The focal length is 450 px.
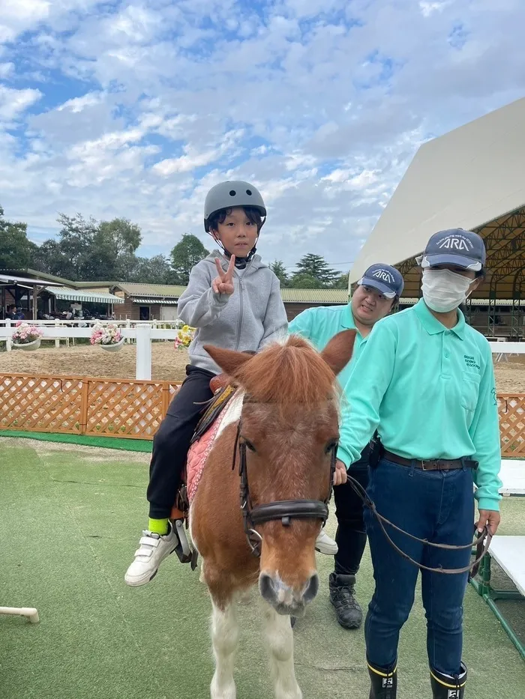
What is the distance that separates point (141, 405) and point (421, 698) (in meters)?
5.67

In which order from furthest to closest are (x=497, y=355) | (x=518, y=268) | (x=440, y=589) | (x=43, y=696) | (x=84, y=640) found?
(x=518, y=268) > (x=497, y=355) > (x=84, y=640) > (x=43, y=696) > (x=440, y=589)

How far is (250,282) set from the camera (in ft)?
9.43

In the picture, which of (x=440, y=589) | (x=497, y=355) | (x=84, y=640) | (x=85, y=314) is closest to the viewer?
(x=440, y=589)

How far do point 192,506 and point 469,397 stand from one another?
1.49m

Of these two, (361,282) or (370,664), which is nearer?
(370,664)

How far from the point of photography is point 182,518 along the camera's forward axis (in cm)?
291

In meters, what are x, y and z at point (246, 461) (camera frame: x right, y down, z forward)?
(-0.06, 0.42, 1.69)

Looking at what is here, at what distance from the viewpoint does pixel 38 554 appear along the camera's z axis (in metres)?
3.96

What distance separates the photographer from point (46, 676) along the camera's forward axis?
2.57 m

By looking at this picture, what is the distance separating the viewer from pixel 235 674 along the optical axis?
2.68 metres

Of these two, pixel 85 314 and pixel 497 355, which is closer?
pixel 497 355

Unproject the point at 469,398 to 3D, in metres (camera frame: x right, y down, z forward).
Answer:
(0.92, 0.22, 2.01)

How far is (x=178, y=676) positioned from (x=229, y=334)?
2015mm

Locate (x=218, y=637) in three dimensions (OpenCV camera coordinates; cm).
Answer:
(-22, 148, 232)

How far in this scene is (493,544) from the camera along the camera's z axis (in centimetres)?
333

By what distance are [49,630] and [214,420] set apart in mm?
1880

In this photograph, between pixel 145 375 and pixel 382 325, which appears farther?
pixel 145 375

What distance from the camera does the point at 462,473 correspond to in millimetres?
1968

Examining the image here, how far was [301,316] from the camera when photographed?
3.51 m

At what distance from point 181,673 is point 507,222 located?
22571 mm

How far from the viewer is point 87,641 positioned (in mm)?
2865

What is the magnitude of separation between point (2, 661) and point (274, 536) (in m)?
2.31
